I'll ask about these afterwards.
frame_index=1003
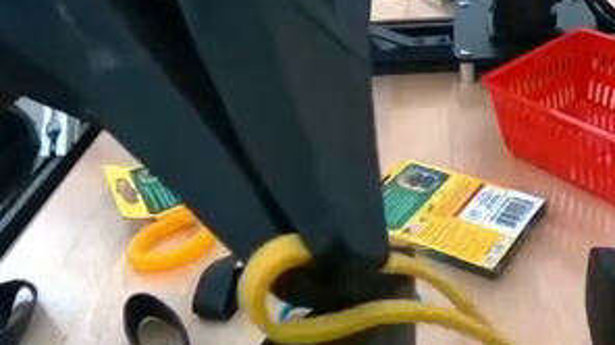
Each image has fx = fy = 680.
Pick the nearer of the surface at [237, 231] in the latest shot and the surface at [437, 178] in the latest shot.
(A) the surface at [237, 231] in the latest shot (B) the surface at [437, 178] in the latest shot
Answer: A
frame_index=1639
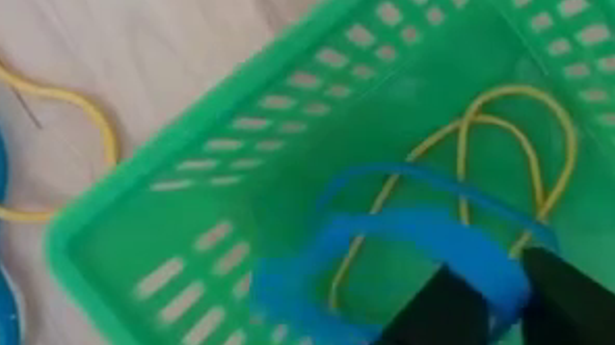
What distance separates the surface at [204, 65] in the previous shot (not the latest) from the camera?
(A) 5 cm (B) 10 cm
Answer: B
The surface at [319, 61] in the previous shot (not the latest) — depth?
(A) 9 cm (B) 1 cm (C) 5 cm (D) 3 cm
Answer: A
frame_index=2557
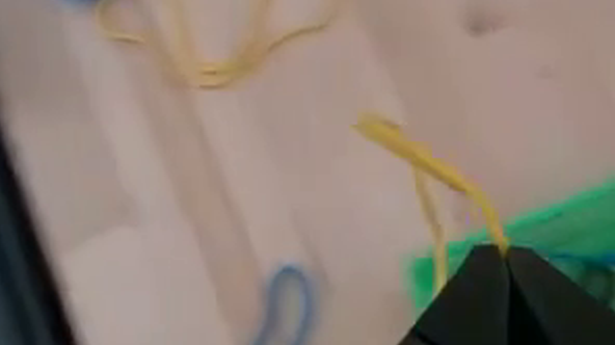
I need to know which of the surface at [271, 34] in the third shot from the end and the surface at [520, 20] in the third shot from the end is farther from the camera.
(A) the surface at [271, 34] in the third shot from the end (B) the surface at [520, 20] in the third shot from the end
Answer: B
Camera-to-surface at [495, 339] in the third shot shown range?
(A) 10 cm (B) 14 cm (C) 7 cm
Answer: C
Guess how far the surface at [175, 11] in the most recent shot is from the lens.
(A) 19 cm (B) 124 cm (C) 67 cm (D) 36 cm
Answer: D
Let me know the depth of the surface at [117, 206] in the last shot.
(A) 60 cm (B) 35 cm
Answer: B
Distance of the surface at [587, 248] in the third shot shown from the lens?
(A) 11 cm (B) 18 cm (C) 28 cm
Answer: C
